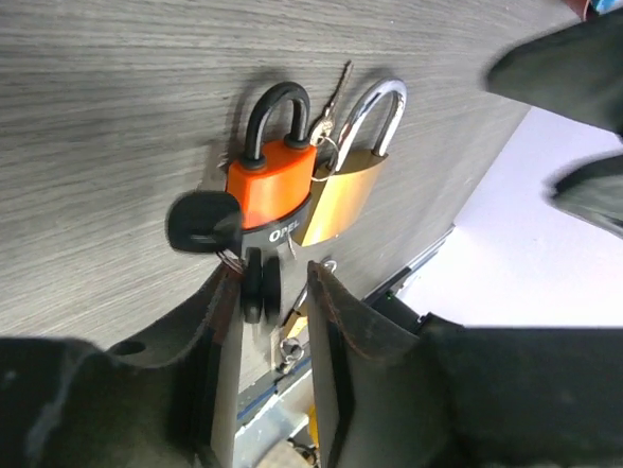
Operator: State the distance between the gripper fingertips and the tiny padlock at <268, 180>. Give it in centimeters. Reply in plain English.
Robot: Straight-line range from the fingertips to the tiny padlock at <268, 180>: 3.4 cm.
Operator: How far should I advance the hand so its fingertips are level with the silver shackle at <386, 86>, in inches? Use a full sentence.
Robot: The forward distance from the fingertips along the gripper's axis to the silver shackle at <386, 86> is 4.0 in.
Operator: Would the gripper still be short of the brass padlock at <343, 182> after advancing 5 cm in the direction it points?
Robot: Yes.
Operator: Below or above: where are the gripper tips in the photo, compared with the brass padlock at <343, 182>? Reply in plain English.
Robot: The gripper tips appear below the brass padlock at <343, 182> in the photo.
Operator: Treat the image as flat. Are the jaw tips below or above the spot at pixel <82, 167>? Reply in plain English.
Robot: The jaw tips appear below the spot at pixel <82, 167> in the image.
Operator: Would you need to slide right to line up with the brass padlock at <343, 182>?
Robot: Yes.
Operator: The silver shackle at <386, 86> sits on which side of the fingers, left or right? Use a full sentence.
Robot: To line up with the silver shackle at <386, 86>, the gripper must shift right.
